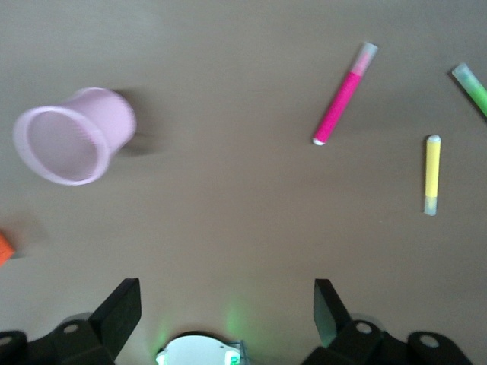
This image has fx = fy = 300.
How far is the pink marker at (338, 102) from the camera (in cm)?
35.8
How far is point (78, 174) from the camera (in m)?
0.347
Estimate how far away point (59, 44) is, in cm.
34.9
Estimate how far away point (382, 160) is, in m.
0.423
